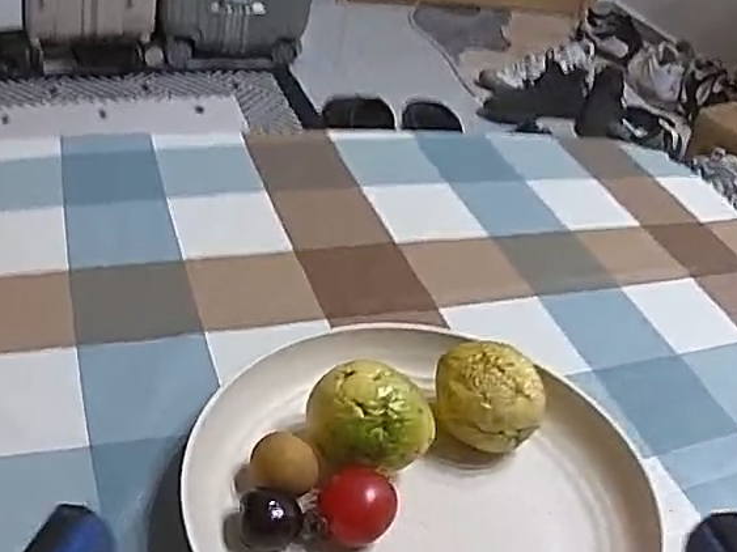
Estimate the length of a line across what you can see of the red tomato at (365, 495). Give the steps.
Real size: about 3.1 cm
Opposite edges: (330, 531), (385, 476)
Apparent size = sqrt((385 - 330)^2 + (531 - 476)^2) = 78 px
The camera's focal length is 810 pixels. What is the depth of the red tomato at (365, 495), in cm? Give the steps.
Depth = focal length * real size / apparent size = 810 * 3.1 / 78 = 32.2 cm
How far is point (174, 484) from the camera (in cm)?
33.4
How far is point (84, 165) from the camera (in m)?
0.521
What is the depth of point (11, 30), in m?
1.623
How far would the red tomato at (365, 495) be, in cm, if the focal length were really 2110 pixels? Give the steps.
Depth = focal length * real size / apparent size = 2110 * 3.1 / 78 = 83.9 cm
